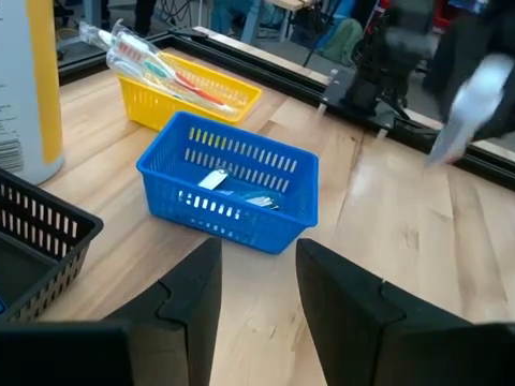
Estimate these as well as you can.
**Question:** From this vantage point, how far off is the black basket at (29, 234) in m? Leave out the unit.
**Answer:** 0.254

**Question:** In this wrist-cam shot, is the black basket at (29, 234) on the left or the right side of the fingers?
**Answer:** left

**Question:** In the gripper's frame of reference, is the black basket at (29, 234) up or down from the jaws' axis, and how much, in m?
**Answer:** down by 0.058

